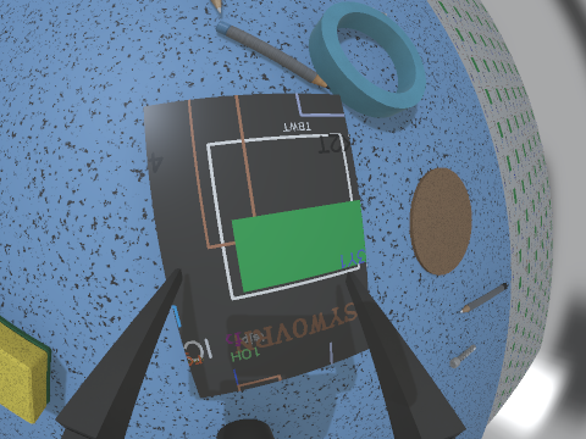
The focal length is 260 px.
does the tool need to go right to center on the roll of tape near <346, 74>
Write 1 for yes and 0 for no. 1
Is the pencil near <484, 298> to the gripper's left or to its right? right
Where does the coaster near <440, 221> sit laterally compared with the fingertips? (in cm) 15.5 right
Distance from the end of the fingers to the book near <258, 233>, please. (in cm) 2.8
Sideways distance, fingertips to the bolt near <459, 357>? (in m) 0.229 right
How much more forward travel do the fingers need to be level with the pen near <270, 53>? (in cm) 7.7
